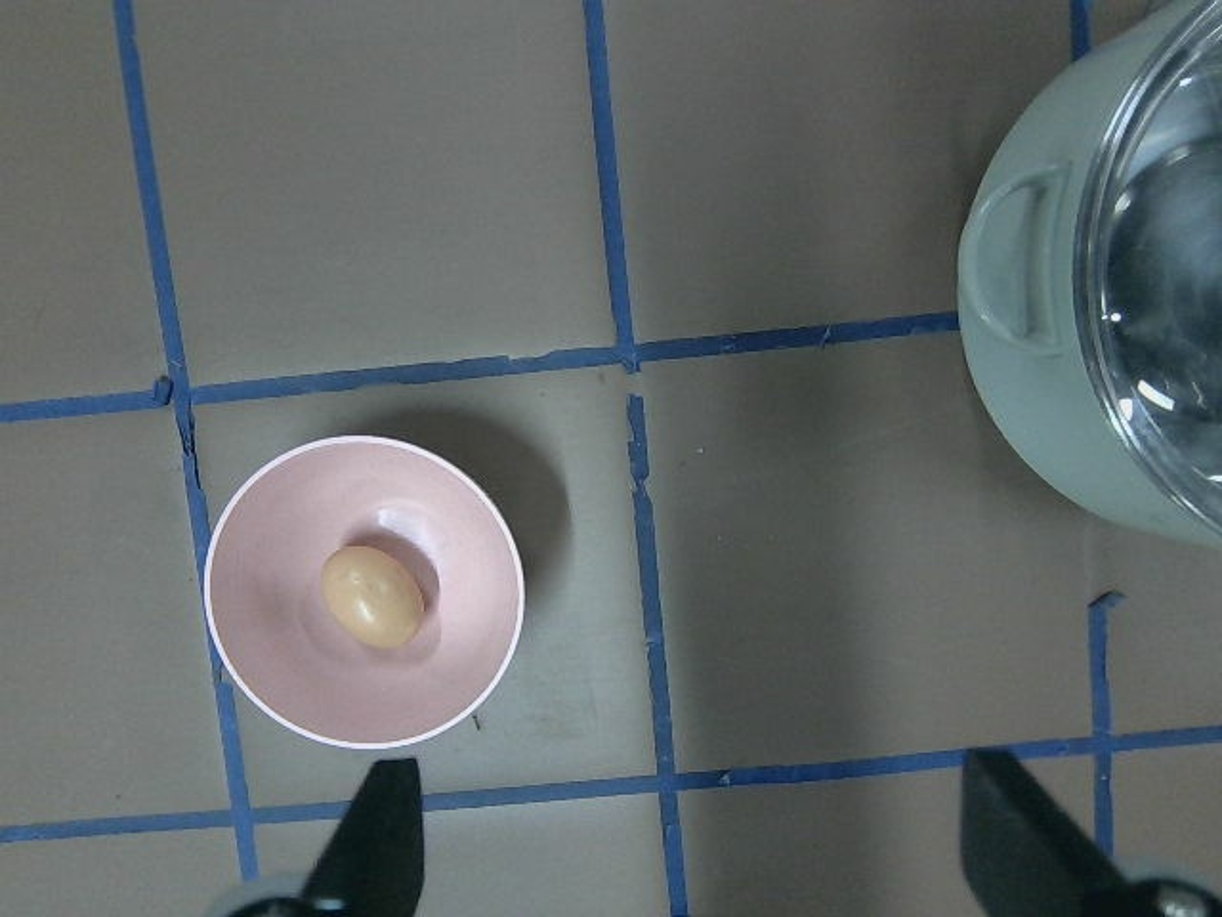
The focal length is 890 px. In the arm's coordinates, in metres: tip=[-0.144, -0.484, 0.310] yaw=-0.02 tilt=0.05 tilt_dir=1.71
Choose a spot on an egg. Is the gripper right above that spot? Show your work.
Egg: pixel (373, 597)
Spot straight below the gripper: (648, 529)
Gap right in the picture ≈ -0.139 m
Gap up in the picture ≈ -0.027 m
Picture right, in the arm's axes = (cos(yaw), sin(yaw)) = (cos(-0.02), sin(-0.02)) = (1.000, -0.020)
Picture up, in the arm's axes = (-sin(yaw), cos(yaw)) = (0.020, 1.000)
Move = gap right * picture right + gap up * picture up = -0.139 * (1.000, -0.020) + (-0.027) * (0.020, 1.000) = (-0.140, -0.024) m
New position = tip + move = (-0.144, -0.484) + (-0.140, -0.024) = (-0.284, -0.508) m
Distance to move = sqrt((-0.140)^2 + (-0.024)^2) = 0.142 m
Lined up (within 0.02 m)? 0.142 >= 0.02, so no
